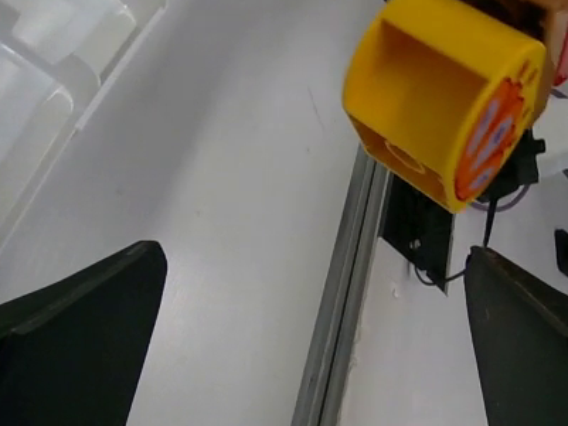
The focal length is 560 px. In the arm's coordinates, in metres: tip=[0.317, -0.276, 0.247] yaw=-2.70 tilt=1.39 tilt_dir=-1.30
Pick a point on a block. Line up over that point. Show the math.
Block: at (441, 77)
Where the gripper would land: (20, 352)
Error right in the picture ~ -0.009 m, ignoring height (the point only appears right of the landing spot because of the viewpoint)
Error up in the picture ~ 0.028 m
Picture right, in the arm's axes = (cos(yaw), sin(yaw)) = (cos(-2.70), sin(-2.70)) = (-0.904, -0.427)
Picture up, in the arm's axes = (-sin(yaw), cos(yaw)) = (0.427, -0.904)
Move = error right * picture right + error up * picture up = -0.009 * (-0.904, -0.427) + 0.028 * (0.427, -0.904) = (0.020, -0.021) m
Goal = tip + move = (0.317, -0.276) + (0.020, -0.021) = (0.337, -0.297) m
Distance to move = sqrt(0.020**2 + (-0.021)**2) = 0.029 m
Lined up already (within 0.02 m)? 0.029 >= 0.02, so no
